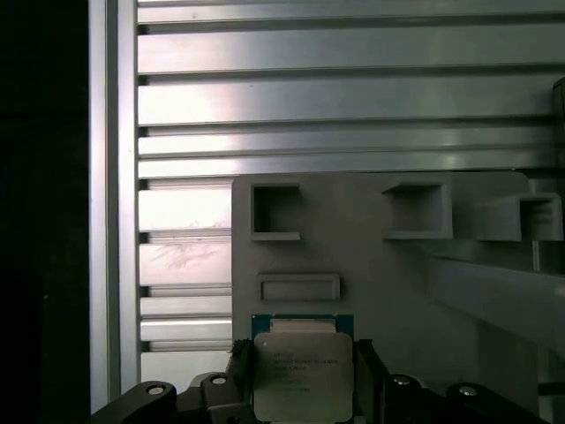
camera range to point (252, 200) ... 218 millimeters
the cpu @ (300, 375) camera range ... 149 millimeters
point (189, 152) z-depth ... 264 millimeters
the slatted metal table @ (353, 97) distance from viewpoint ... 264 millimeters
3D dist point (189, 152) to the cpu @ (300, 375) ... 181 millimeters
